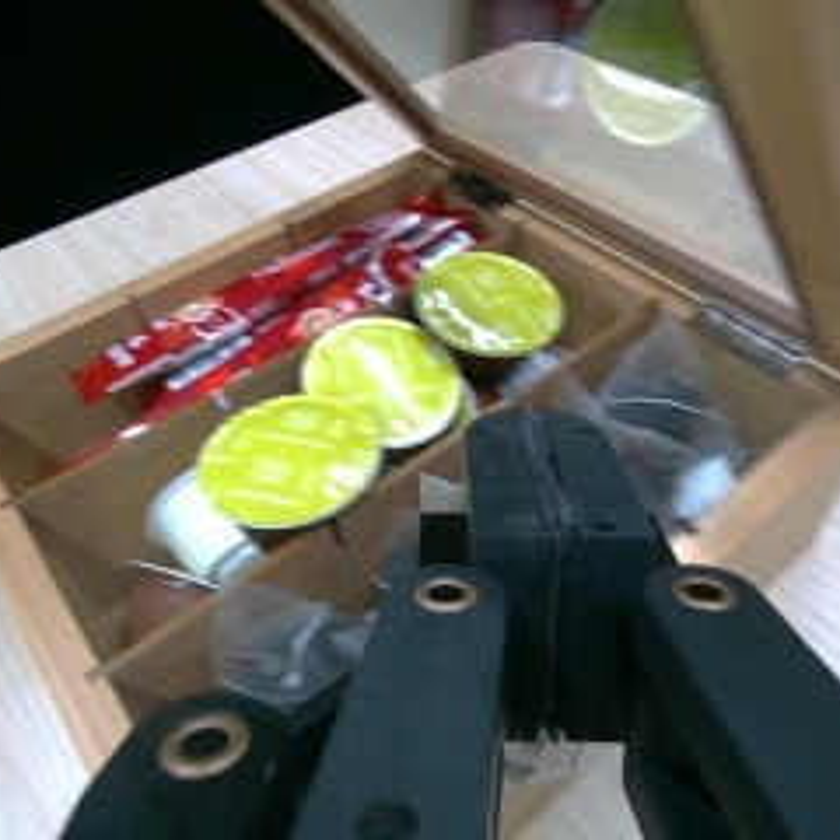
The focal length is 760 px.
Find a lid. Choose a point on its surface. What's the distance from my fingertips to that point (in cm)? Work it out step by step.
Where the fingertips would meet: pixel (521, 463), depth ≈ 11.2 cm
Lid: pixel (288, 456), depth ≈ 22.0 cm
Forward = object depth - fingertip depth = 22.0 - 11.2 = 10.8 cm
Right of the fingertips ≈ -5.8 cm
Down from the fingertips ≈ 0.4 cm
Distance = sqrt(forward^2 + right^2 + down^2) = sqrt(10.8^2 + (-5.8)^2 + 0.4^2) = 12.3 cm
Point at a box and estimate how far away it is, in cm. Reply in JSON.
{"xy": [701, 236], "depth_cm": 22.8}
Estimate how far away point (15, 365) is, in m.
0.27
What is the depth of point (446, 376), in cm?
26.2
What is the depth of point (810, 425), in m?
0.23
